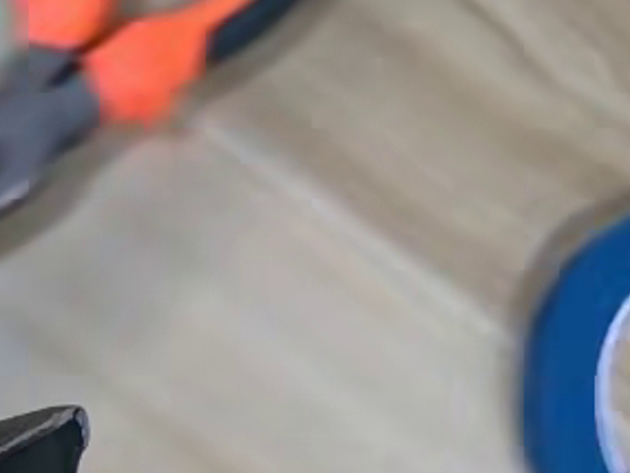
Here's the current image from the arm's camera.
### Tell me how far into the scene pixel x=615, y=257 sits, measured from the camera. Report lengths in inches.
9.2 in

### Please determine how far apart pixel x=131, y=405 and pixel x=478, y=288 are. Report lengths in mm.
93 mm

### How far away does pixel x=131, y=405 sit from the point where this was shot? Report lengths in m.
0.200 m

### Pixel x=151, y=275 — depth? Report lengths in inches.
8.2 in

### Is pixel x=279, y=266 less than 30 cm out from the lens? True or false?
true

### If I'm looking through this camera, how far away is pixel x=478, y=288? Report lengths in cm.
22.7 cm

